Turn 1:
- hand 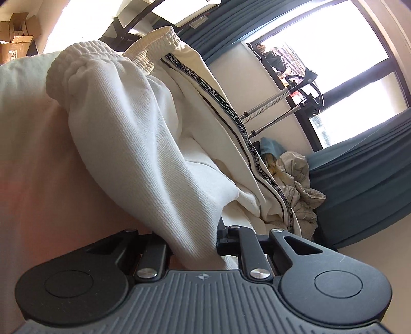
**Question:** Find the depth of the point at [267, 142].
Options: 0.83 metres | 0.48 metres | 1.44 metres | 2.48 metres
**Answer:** 1.44 metres

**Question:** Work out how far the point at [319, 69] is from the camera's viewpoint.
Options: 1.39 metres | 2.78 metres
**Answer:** 1.39 metres

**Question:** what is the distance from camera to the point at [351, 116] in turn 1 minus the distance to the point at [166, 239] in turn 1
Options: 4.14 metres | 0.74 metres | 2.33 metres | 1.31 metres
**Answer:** 1.31 metres

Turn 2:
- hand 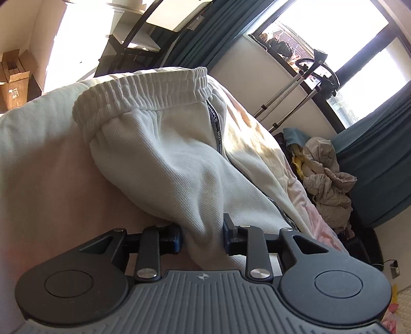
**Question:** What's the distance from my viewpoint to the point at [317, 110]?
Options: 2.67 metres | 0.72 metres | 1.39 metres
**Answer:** 1.39 metres

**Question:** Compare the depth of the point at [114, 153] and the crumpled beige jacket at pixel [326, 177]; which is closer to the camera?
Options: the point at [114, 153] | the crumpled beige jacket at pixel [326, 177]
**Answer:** the point at [114, 153]

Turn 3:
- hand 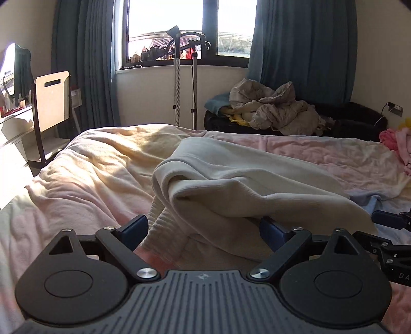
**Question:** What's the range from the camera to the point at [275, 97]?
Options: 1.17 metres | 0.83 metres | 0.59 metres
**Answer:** 1.17 metres

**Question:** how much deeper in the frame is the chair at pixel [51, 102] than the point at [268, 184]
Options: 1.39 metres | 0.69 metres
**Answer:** 0.69 metres

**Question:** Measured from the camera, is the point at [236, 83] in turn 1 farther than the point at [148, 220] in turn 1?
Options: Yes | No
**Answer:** Yes

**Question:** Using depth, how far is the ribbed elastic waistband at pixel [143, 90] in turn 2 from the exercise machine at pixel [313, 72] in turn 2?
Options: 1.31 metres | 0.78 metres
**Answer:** 1.31 metres

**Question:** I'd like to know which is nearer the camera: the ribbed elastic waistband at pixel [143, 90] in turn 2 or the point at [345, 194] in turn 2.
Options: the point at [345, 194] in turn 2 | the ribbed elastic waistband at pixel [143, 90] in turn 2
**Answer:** the ribbed elastic waistband at pixel [143, 90] in turn 2

